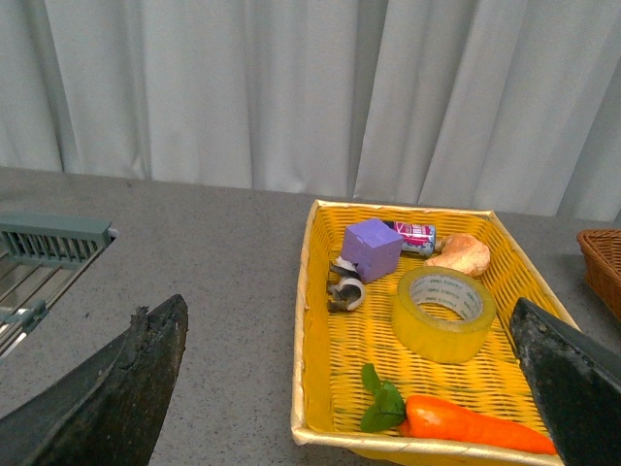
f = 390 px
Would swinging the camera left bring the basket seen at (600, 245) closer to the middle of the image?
No.
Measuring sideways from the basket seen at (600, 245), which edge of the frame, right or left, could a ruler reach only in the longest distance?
Left.
